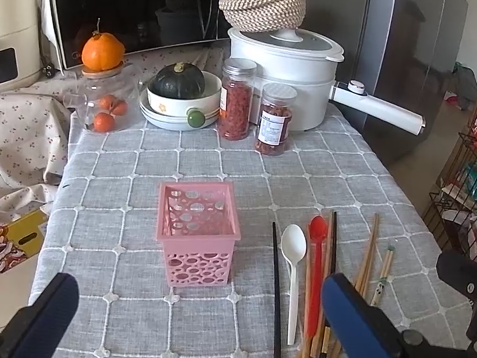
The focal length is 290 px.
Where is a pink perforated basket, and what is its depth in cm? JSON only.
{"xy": [197, 239], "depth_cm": 26.1}
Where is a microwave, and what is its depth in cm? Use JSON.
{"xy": [145, 4], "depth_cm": 52.3}
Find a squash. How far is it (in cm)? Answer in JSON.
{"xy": [178, 95], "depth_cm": 52.2}
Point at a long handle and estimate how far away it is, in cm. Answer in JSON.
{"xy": [380, 111], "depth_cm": 47.3}
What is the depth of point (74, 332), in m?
0.277
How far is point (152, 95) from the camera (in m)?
0.522
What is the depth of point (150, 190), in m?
0.443
